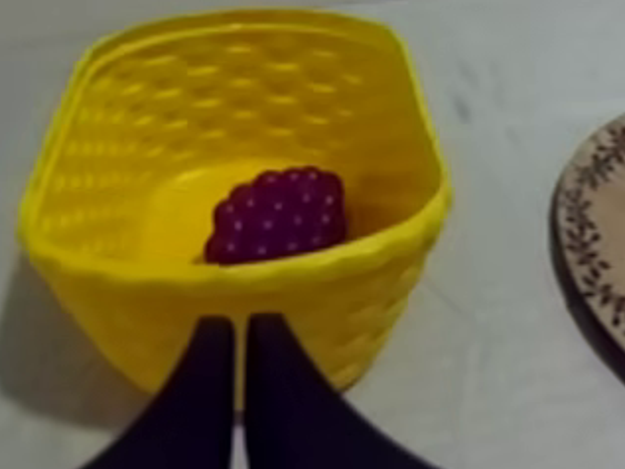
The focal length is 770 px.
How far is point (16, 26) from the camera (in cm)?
71.3
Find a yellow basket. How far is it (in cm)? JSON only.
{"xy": [225, 95], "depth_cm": 50.4}
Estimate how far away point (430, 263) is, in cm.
44.0
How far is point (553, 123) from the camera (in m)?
0.535
